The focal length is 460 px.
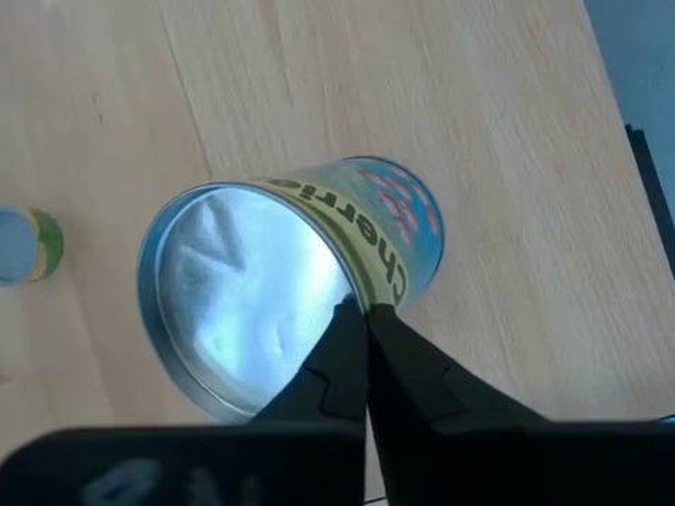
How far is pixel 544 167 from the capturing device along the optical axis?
0.361 metres

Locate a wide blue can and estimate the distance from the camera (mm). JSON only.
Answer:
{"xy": [287, 294], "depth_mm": 130}

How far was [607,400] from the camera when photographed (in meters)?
0.367

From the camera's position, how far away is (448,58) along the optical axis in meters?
0.355

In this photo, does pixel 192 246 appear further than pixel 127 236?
No

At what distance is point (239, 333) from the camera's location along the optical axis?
0.445 feet

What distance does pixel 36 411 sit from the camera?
385 millimetres

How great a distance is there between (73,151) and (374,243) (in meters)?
0.355

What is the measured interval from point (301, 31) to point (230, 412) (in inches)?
12.92

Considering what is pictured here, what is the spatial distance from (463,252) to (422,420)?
0.313m

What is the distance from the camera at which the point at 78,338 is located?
1.254 feet

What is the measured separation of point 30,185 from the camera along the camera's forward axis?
0.379 metres

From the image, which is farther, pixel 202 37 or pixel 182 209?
pixel 202 37

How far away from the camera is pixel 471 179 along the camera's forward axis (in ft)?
1.191

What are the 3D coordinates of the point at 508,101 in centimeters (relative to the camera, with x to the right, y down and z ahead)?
(13.2, -11.7, 35.9)

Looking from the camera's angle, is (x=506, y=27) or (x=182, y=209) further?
(x=506, y=27)

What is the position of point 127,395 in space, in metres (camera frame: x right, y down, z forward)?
(-0.181, 0.123, 0.383)

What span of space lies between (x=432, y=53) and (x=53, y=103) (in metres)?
0.319
